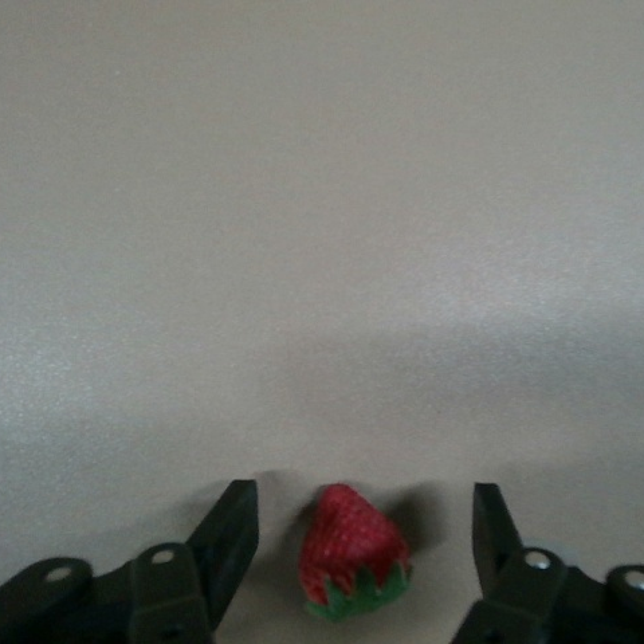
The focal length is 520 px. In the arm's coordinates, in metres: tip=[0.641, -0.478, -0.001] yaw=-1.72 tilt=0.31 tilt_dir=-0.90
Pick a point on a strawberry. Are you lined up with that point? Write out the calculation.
Strawberry: pixel (353, 566)
Where the gripper would land: (364, 524)
Offset right in the picture ≈ -0.006 m
Offset up in the picture ≈ -0.004 m
Picture right, in the arm's axes = (cos(yaw), sin(yaw)) = (cos(-1.72), sin(-1.72)) = (-0.149, -0.989)
Picture up, in the arm's axes = (-sin(yaw), cos(yaw)) = (0.989, -0.149)
Move = offset right × picture right + offset up × picture up = -0.006 × (-0.149, -0.989) + (-0.004) × (0.989, -0.149) = (-0.003, 0.007) m
Goal = tip + move = (0.641, -0.478) + (-0.003, 0.007) = (0.638, -0.471) m
Length of the move = √((-0.003)² + 0.007²) = 0.008 m
Lined up (within 0.02 m)? 0.008 < 0.02, so yes
